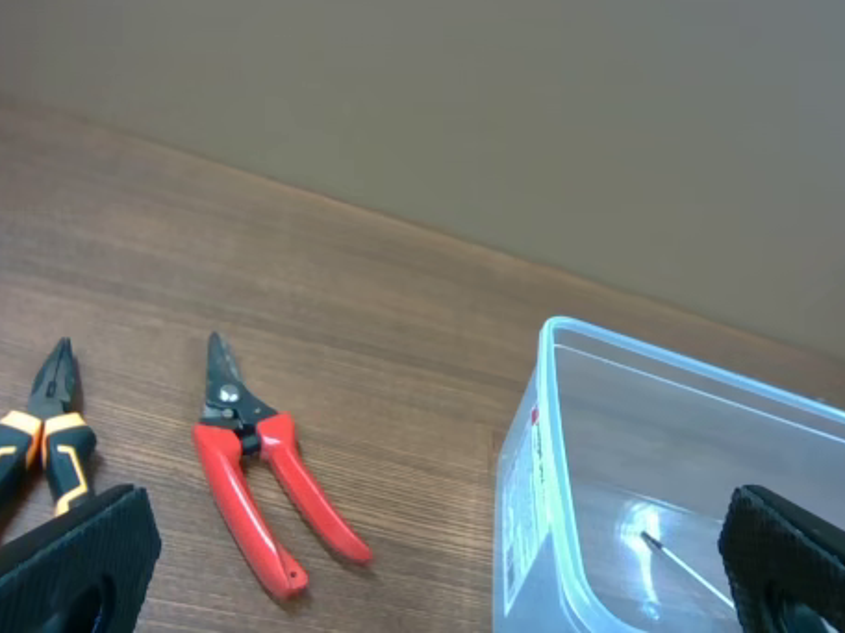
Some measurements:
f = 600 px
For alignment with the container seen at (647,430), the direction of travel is right.
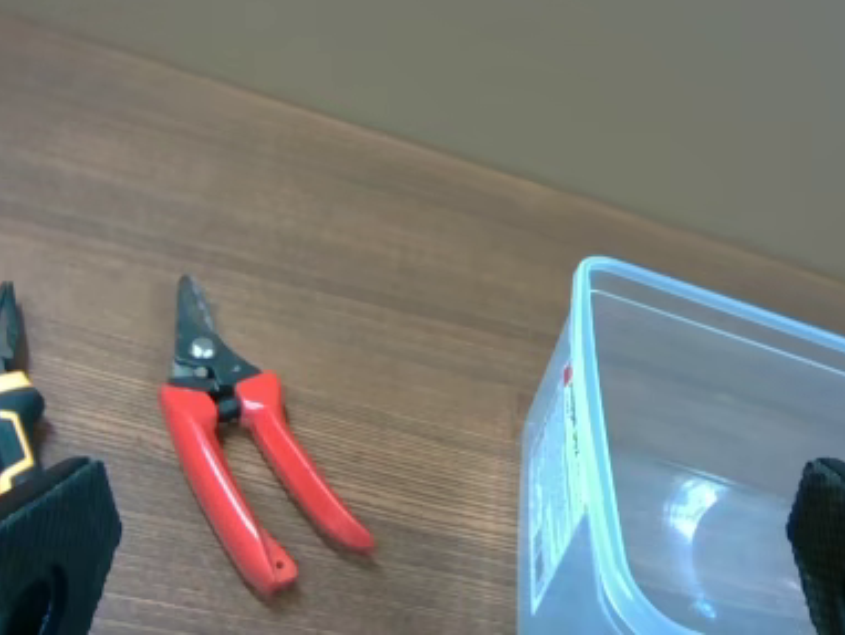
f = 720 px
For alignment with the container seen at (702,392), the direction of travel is right.
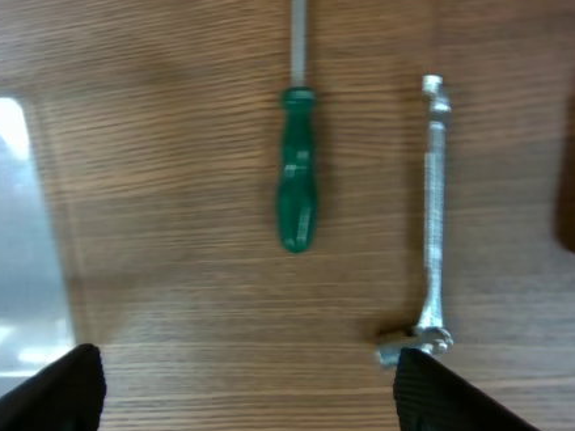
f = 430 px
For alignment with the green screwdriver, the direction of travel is right.
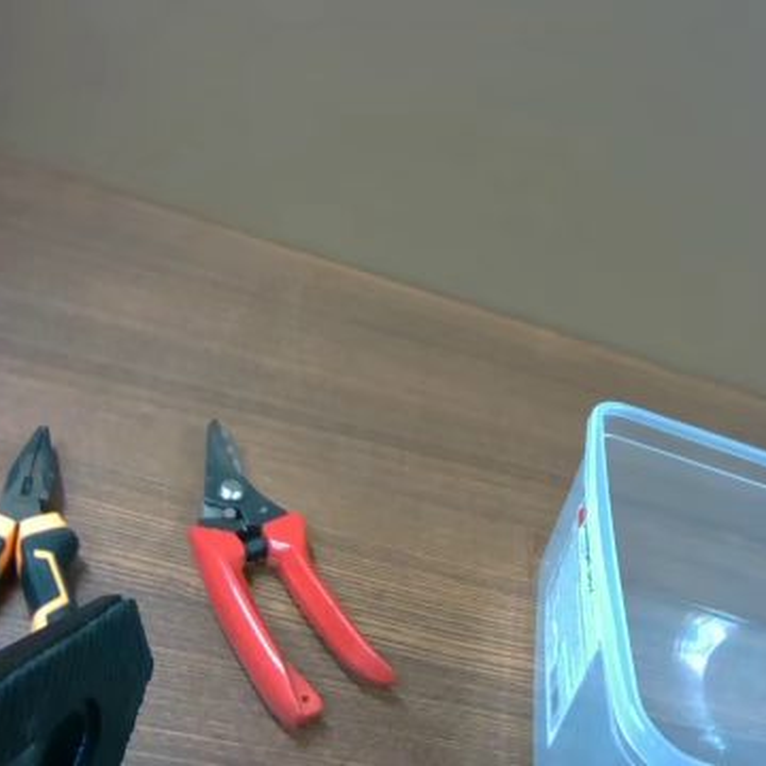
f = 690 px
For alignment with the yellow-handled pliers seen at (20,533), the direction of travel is left.
